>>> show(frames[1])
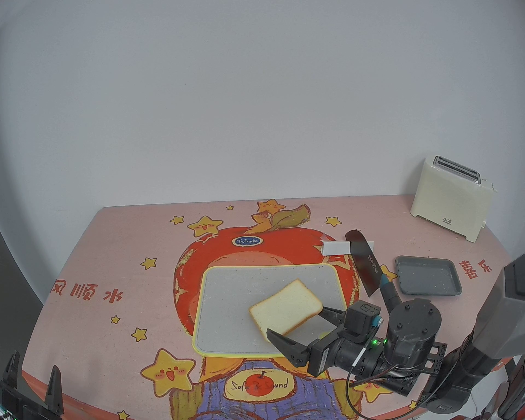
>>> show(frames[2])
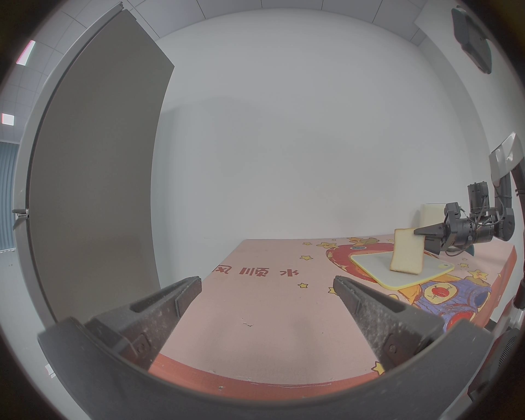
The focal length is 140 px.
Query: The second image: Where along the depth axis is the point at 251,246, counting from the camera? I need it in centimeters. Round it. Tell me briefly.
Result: 52 centimetres.
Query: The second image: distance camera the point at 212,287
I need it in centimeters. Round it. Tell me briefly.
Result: Around 23 centimetres.
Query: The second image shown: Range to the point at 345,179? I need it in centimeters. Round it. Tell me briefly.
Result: Its depth is about 59 centimetres.
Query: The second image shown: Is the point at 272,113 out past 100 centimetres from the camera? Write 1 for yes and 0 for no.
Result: 0
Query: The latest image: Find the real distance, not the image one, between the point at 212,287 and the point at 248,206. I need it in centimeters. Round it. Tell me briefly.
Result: Roughly 42 centimetres in a straight line.
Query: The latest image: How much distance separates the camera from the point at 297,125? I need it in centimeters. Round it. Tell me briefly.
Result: Its depth is about 59 centimetres.
